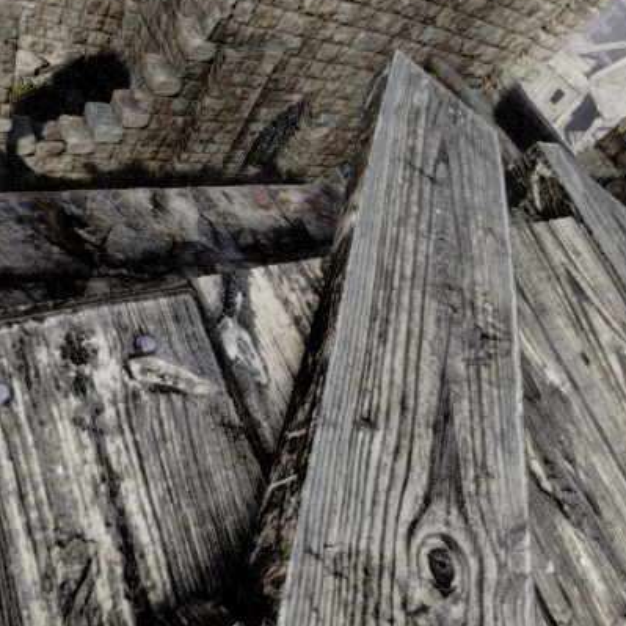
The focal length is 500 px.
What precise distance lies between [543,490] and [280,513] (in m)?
0.89

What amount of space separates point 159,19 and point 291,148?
490 centimetres

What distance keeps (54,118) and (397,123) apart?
1486cm

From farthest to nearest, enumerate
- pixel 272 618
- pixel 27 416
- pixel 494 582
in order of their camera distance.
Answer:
1. pixel 494 582
2. pixel 27 416
3. pixel 272 618

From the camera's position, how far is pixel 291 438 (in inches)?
41.5

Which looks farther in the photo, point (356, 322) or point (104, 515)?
point (356, 322)

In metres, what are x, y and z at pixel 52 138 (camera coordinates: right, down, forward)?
(-5.87, -3.90, 10.72)

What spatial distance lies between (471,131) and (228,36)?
10.0 meters

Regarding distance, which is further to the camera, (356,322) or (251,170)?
(251,170)

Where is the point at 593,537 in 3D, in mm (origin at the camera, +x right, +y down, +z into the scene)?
(773, 632, 1505)

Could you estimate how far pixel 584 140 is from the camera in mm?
35358

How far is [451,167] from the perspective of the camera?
1.82m

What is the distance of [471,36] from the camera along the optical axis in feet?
46.7

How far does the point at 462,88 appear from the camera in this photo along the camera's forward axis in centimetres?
1326

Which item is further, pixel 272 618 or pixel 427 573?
pixel 427 573

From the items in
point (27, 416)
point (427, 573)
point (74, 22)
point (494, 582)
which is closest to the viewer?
point (27, 416)

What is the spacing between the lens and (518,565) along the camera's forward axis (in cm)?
111

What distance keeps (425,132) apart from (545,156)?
77 cm

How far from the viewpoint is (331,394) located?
3.51 feet

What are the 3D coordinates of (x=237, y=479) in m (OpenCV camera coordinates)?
(-0.16, 0.35, 1.03)

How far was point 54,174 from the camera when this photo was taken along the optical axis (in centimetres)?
1124

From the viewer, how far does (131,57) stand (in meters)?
14.6

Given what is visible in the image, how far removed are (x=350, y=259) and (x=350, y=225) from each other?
6.2 inches
